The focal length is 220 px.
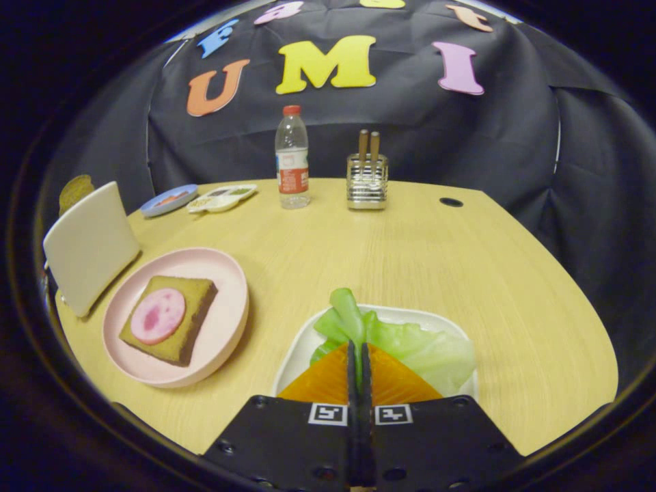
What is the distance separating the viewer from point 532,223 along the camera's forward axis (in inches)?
22.94

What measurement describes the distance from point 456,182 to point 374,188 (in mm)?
467

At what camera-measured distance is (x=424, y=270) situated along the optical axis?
0.254 m

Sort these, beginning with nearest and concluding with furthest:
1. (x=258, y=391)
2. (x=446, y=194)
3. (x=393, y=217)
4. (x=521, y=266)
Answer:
(x=258, y=391)
(x=521, y=266)
(x=393, y=217)
(x=446, y=194)

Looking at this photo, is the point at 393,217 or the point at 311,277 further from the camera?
the point at 393,217

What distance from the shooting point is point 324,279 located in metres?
0.257

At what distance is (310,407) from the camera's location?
6.2 centimetres

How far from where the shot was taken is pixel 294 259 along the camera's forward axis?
11.66 inches

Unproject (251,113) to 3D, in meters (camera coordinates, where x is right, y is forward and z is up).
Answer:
(-0.316, 0.638, 0.563)

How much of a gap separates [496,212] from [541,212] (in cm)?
43.3

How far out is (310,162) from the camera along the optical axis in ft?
2.370

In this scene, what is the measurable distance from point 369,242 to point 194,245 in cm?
31.4

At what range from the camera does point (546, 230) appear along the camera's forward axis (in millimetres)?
508

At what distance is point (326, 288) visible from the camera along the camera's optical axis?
0.795 ft

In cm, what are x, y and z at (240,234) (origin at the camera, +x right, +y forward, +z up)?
(-15.9, 37.5, 2.5)

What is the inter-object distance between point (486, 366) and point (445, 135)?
2.473 ft

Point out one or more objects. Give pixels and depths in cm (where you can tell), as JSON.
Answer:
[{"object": "cream toaster", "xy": [90, 243]}, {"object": "wooden table", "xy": [401, 247], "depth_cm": 30.6}, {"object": "water bottle", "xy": [292, 160]}, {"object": "pink plate", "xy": [223, 335]}, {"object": "small blue dish", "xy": [169, 199]}, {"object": "white tray", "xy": [453, 322]}]
